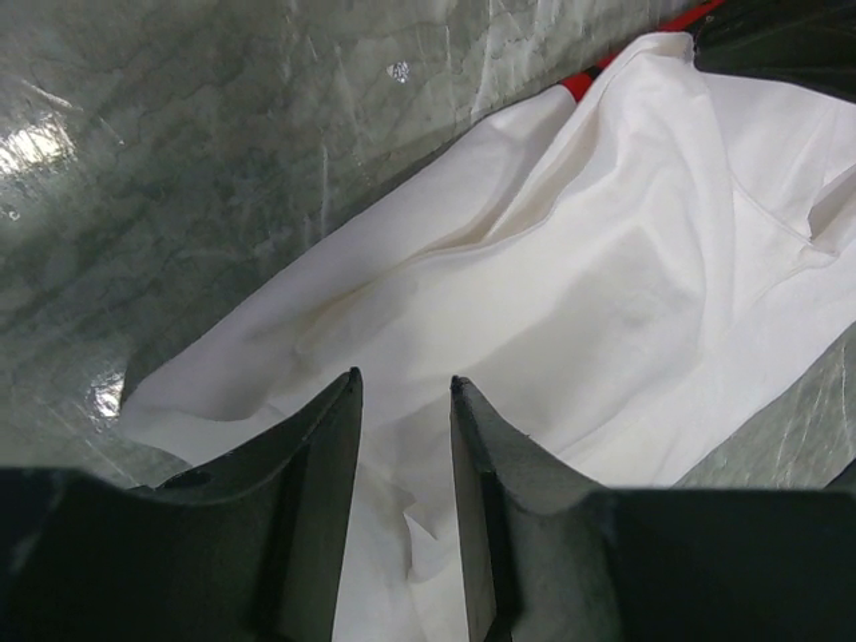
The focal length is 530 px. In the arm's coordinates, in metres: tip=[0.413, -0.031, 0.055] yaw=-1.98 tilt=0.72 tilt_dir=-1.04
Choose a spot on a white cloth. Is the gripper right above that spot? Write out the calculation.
White cloth: at (631, 260)
Going straight down, the gripper lands at: (369, 353)
Offset right in the picture: about 0.117 m
Offset up in the picture: about 0.022 m
Picture right, in the arm's axes = (cos(yaw), sin(yaw)) = (cos(-1.98), sin(-1.98)) = (-0.398, -0.917)
Picture up, in the arm's axes = (-sin(yaw), cos(yaw)) = (0.917, -0.398)
Move = offset right * picture right + offset up * picture up = 0.117 * (-0.398, -0.917) + 0.022 * (0.917, -0.398) = (-0.026, -0.116) m
Goal = tip + move = (0.413, -0.031) + (-0.026, -0.116) = (0.387, -0.147) m
Distance to move = sqrt((-0.026)^2 + (-0.116)^2) = 0.119 m
Lined up (within 0.02 m)? 0.119 >= 0.02, so no
